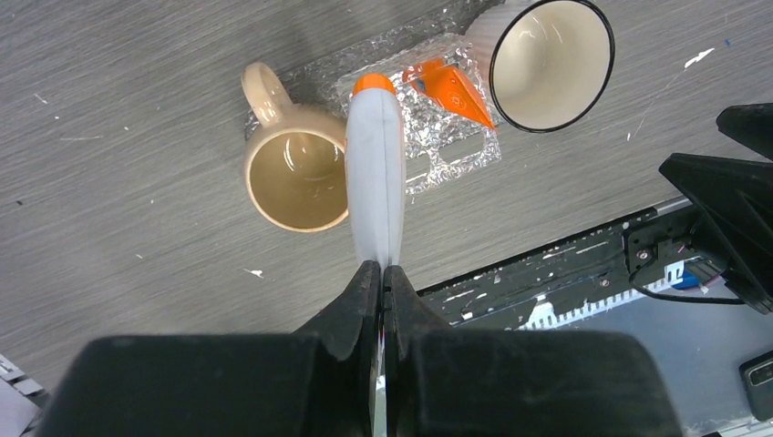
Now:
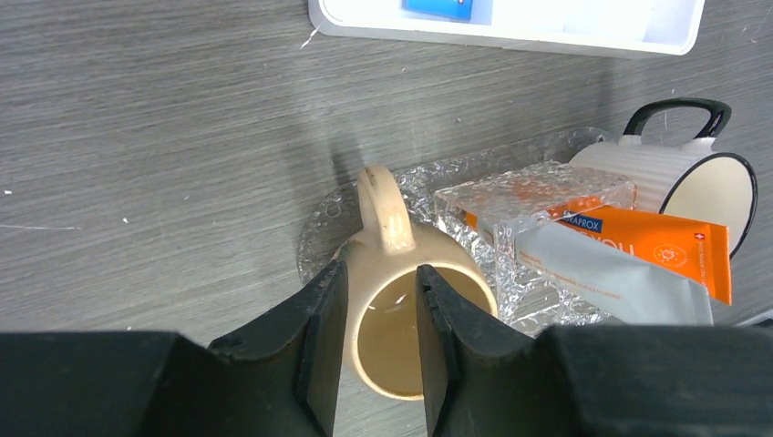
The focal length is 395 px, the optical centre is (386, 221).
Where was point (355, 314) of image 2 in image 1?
[246, 171]
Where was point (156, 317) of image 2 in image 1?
[165, 192]
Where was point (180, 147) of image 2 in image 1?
[143, 72]
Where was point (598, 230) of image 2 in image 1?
[424, 89]
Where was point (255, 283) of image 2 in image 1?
[223, 165]
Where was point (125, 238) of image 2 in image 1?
[130, 140]
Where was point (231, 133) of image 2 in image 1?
[172, 56]
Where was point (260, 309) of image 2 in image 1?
[231, 184]
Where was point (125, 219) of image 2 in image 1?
[126, 128]
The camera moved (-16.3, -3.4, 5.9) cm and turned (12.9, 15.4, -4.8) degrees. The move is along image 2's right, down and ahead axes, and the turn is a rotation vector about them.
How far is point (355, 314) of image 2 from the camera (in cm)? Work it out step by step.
Same point in image 1: (246, 171)
Lens distortion: small
With the camera's turn undone = (246, 171) rotated by (-12.9, -15.4, 4.8) degrees = (113, 242)
Shift in x = 113 - 355 = -242 px
Pixels from centre = 113 - 386 = -273 px
Depth = (focal length × move right - pixels from centre × move ahead) / shift = (395 × (-16.3) - (-273) × 5.9) / (-242) = (-6438.5 - (-1610.7)) / (-242) = -4827.8 / (-242) = 19.9 cm
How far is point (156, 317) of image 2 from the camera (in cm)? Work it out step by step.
Same point in image 1: (165, 192)
Lens distortion: small
With the camera's turn undone = (165, 192) rotated by (-12.9, -15.4, 4.8) degrees = (-5, 257)
Shift in x = -5 - 156 = -161 px
Pixels from centre = -5 - 386 = -391 px
Depth = (focal length × move right - pixels from centre × move ahead) / shift = (395 × (-16.3) - (-391) × 5.9) / (-161) = (-6438.5 - (-2306.9)) / (-161) = -4131.6 / (-161) = 25.7 cm
